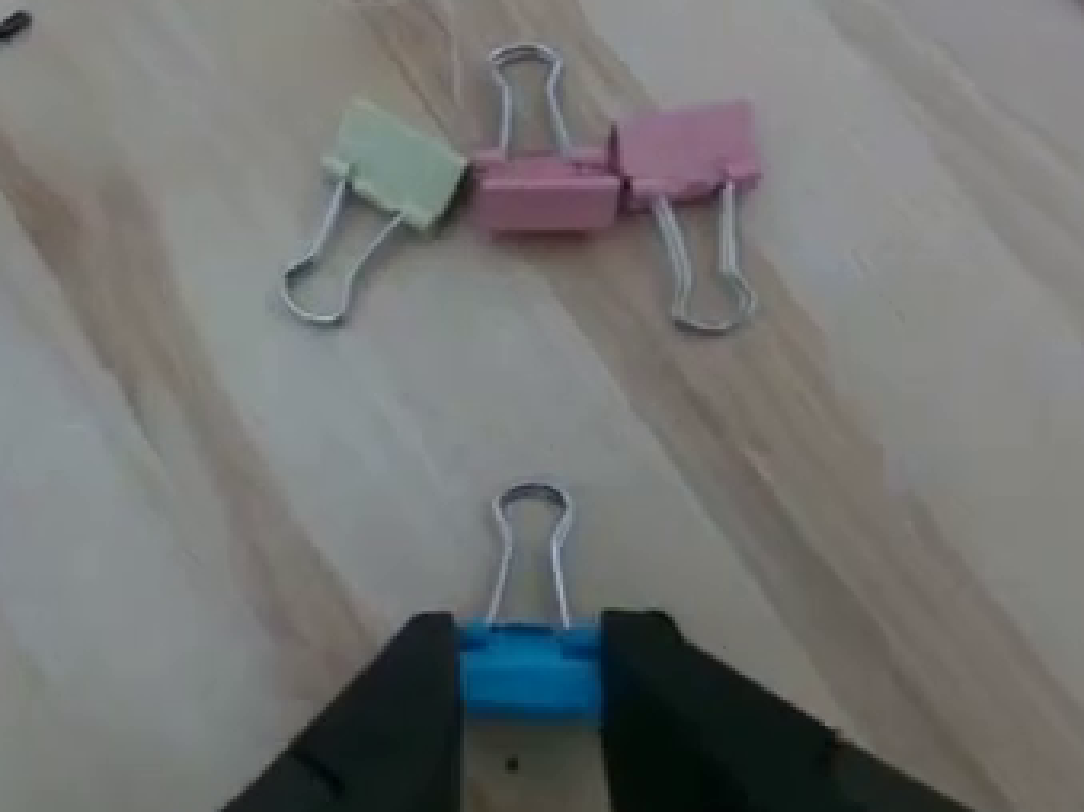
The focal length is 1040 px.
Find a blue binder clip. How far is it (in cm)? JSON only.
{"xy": [526, 663], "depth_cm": 9.7}
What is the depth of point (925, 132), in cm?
10.1
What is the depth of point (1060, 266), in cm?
9.9
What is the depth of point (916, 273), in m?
0.099
